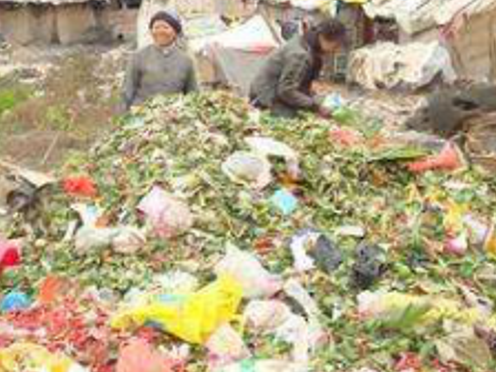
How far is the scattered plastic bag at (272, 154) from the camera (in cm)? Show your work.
Edge pixels: (247, 137), (299, 174)
Real size ≈ 35.5 cm
Size in the image = √((299 − 247)² + (174 − 137)²) = 64 px
Focal length ≈ 1130 px
Distance = focal length × real size / size in the image = 1130 × 35.5 / 64 = 626.8 cm
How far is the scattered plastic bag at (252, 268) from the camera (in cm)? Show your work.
Edge pixels: (224, 249), (278, 291)
Real size ≈ 30.7 cm
Size in the image = √((278 − 224)² + (291 − 249)²) = 68 px
Distance = focal length × real size / size in the image = 1130 × 30.7 / 68 = 510.2 cm
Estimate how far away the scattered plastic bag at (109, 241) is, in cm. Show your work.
Edge pixels: (73, 239), (146, 240)
Real size ≈ 35.6 cm
Size in the image = √((146 − 73)² + (240 − 239)²) = 73 px
Distance = focal length × real size / size in the image = 1130 × 35.6 / 73 = 551.1 cm
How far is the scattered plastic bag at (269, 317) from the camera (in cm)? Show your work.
Edge pixels: (242, 313), (291, 313)
Real size ≈ 20.8 cm
Size in the image = 291 − 242 = 49 px
Distance = focal length × real size / size in the image = 1130 × 20.8 / 49 = 479.7 cm
